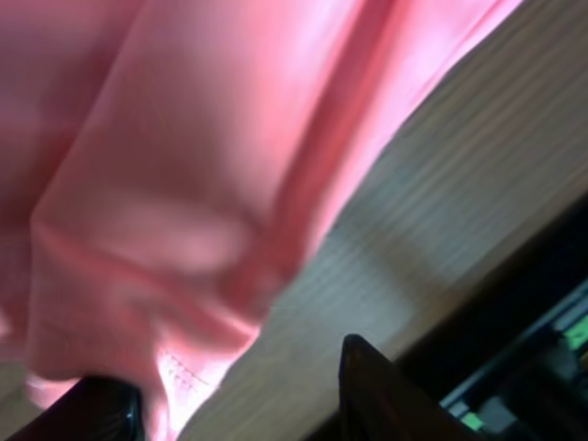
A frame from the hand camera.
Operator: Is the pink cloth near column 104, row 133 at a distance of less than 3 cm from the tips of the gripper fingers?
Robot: No.
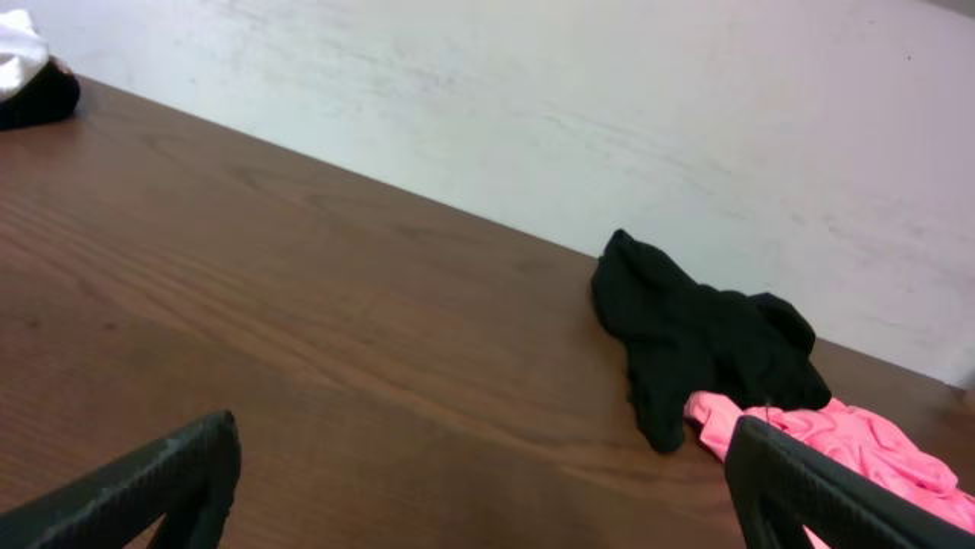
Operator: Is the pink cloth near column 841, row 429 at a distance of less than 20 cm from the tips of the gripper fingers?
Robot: No.
